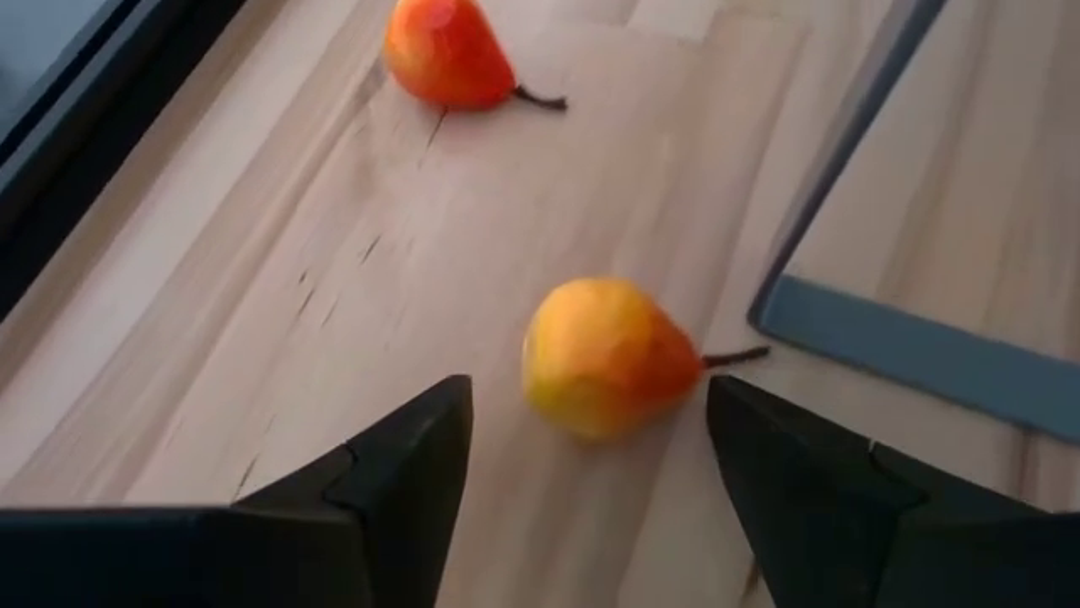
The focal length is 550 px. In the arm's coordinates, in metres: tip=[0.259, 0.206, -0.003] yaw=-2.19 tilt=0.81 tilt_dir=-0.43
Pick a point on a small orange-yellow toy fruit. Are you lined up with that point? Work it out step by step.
Small orange-yellow toy fruit: at (613, 363)
Spot straight below the gripper: (595, 403)
Error right in the image ≈ 0.005 m
Error up in the image ≈ 0.003 m
Image right, in the arm's axes = (cos(yaw), sin(yaw)) = (cos(-2.19), sin(-2.19)) = (-0.580, -0.814)
Image up, in the arm's axes = (-sin(yaw), cos(yaw)) = (0.814, -0.580)
Move = error right · image right + error up · image up = 0.005 · (-0.580, -0.814) + 0.003 · (0.814, -0.580) = (0.000, -0.006) m
Target = tip + move = (0.259, 0.206) + (0.000, -0.006) = (0.259, 0.200) m
Length of the move = √(0.000² + (-0.006)²) = 0.006 m
Lined up (within 0.02 m)? 0.006 < 0.02, so yes
